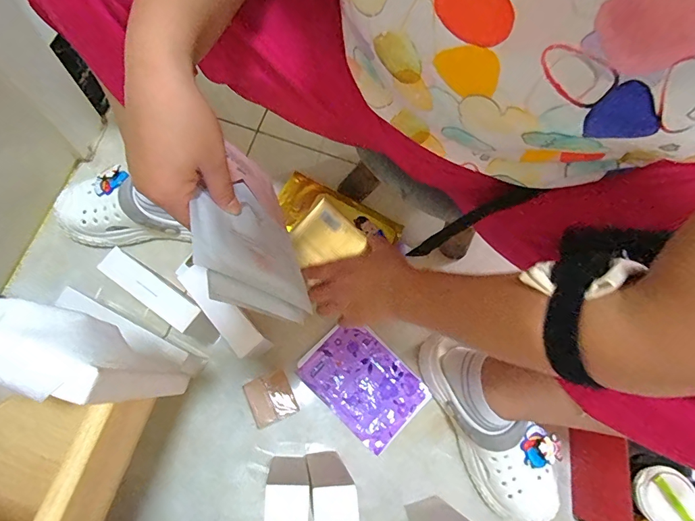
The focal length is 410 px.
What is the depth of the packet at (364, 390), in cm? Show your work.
Edge pixels: (320, 340), (405, 425)
True size: about 17.5 cm
Size in the image = sqrt((405 - 320)^2 + (425 - 340)^2) = 120 px
Depth = focal length * true size / size in the image = 410 * 17.5 / 120 = 59.8 cm
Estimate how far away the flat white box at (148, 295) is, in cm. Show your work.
Edge pixels: (106, 255), (192, 322)
True size: about 12.2 cm
Size in the image = sqrt((192 - 106)^2 + (322 - 255)^2) = 109 px
Depth = focal length * true size / size in the image = 410 * 12.2 / 109 = 45.9 cm
